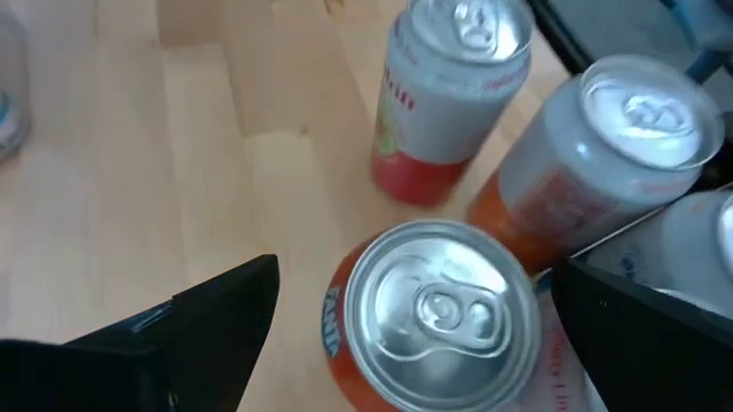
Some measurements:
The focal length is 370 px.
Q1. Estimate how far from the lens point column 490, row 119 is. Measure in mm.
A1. Looks like 170 millimetres.

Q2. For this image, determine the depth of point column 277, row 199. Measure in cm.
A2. About 24.5 centimetres from the camera.

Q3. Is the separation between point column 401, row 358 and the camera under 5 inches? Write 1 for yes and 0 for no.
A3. 1

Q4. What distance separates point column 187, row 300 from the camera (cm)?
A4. About 7.5 centimetres.

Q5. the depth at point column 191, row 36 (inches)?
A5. About 11.8 inches.

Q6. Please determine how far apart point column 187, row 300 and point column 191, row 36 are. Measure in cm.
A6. About 29.7 centimetres, straight-line.

